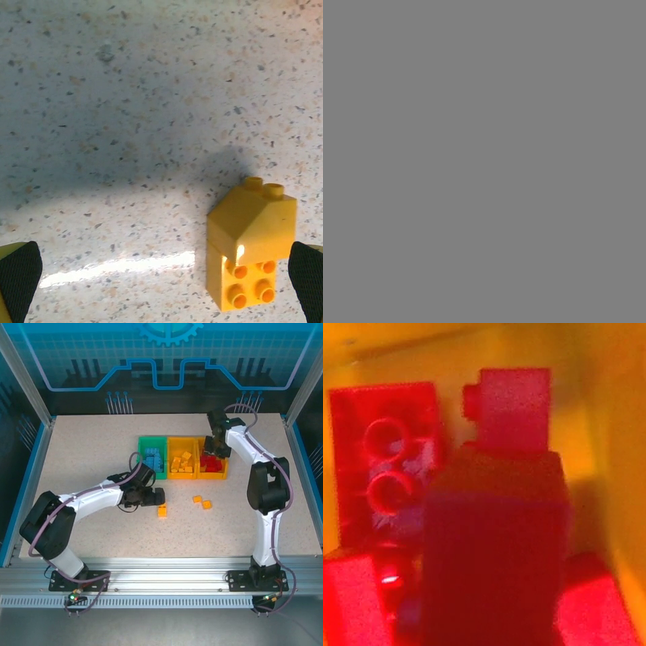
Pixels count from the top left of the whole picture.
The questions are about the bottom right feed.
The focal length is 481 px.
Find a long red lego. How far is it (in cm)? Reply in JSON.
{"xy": [486, 625], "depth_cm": 6.9}
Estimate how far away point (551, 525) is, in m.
0.063
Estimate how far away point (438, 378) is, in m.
0.158
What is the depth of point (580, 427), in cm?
15.6
